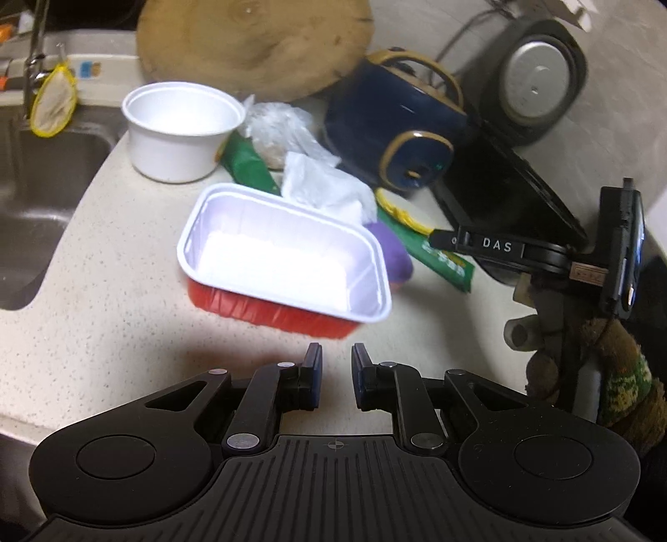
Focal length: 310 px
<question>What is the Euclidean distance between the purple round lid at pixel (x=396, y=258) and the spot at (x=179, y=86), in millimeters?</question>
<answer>It's about 352 mm.</answer>
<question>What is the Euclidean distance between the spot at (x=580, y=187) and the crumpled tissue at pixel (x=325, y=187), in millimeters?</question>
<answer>It's about 650 mm.</answer>
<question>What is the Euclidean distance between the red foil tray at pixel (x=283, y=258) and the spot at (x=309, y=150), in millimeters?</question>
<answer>It's about 177 mm.</answer>
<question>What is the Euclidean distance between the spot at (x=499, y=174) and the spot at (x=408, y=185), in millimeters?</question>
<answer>It's about 159 mm.</answer>
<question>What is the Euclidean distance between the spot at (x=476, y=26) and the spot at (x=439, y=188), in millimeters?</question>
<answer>It's about 381 mm.</answer>
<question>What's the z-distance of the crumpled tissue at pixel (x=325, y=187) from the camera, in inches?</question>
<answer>Maybe 12.7 in.</answer>
